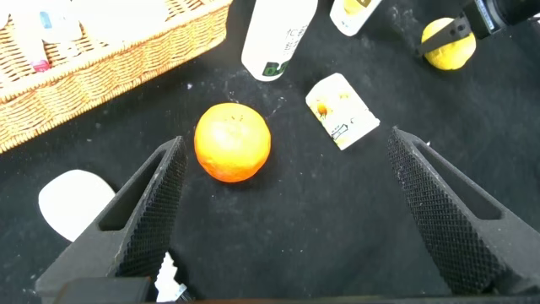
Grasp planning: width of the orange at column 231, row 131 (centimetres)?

~6.7 centimetres.

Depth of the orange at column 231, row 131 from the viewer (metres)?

~0.232 metres.

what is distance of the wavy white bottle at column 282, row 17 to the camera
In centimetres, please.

~25.7 centimetres.

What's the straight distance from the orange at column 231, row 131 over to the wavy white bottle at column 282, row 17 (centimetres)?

~12.1 centimetres.

